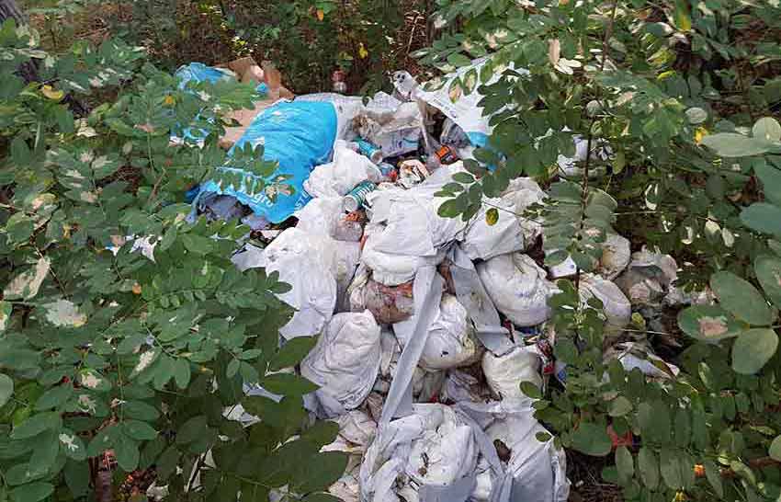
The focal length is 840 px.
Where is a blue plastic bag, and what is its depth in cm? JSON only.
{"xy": [287, 147], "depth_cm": 287.9}
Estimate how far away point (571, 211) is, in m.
1.58
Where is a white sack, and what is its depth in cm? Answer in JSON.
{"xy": [345, 361], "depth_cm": 227.7}
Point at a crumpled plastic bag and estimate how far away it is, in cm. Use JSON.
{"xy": [306, 275], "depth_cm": 234.9}
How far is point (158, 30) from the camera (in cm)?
338.3
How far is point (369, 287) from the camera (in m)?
2.38
